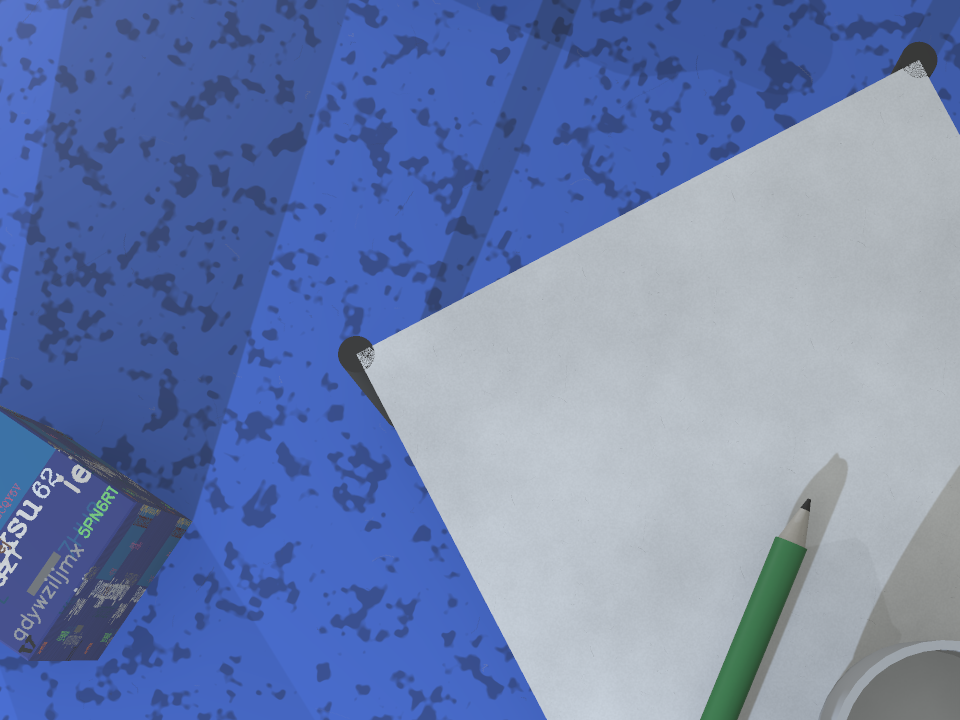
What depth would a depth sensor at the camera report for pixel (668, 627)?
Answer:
Roughly 1.28 m from the viewpoint.
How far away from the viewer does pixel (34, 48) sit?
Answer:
Maybe 1.62 m.
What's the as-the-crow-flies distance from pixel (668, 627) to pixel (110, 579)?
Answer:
They're about 0.28 m apart.
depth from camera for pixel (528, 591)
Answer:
1.28 m from the camera.
